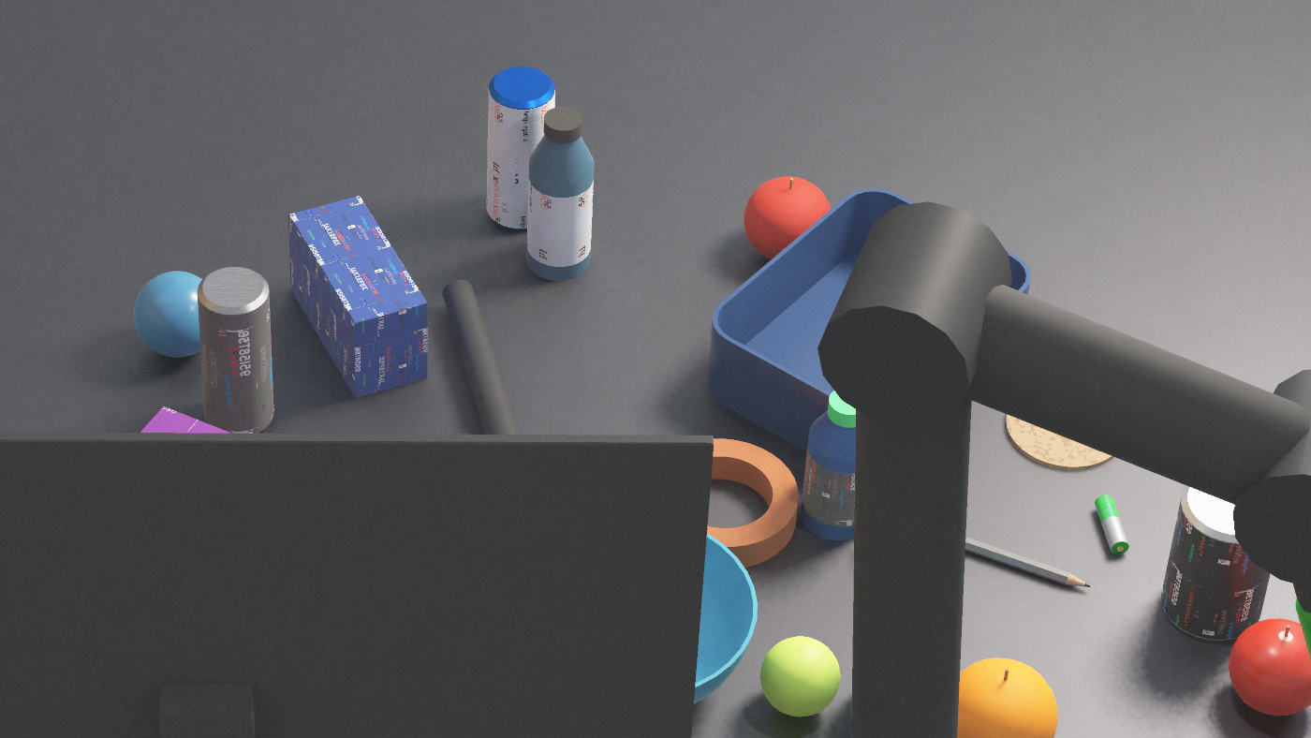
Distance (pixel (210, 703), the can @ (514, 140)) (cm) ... 81
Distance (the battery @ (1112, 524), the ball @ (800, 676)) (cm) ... 31
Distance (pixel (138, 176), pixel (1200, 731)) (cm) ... 100
